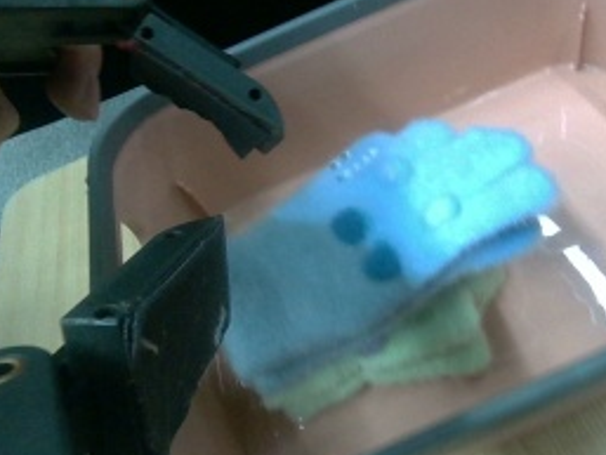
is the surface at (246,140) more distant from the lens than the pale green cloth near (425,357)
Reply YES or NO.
NO.
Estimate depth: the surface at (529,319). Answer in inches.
8.3in.
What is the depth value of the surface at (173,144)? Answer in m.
0.262m.
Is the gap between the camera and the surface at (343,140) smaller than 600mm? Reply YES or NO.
YES.
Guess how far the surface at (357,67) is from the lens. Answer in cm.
25.8cm.
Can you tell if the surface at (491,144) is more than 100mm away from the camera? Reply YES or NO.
YES.
